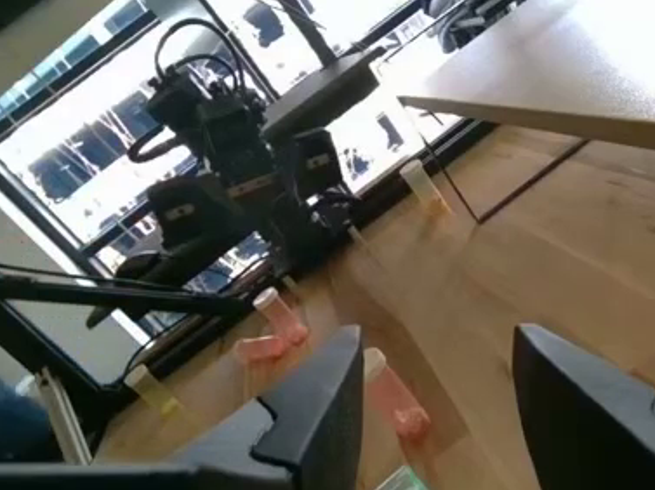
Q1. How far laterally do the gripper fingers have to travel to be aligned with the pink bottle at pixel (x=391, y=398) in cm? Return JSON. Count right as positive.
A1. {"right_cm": -1.4}

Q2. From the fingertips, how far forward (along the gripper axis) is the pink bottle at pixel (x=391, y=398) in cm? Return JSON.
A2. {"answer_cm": 25.3}

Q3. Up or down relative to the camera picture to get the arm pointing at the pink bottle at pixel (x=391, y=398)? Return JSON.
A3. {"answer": "down"}

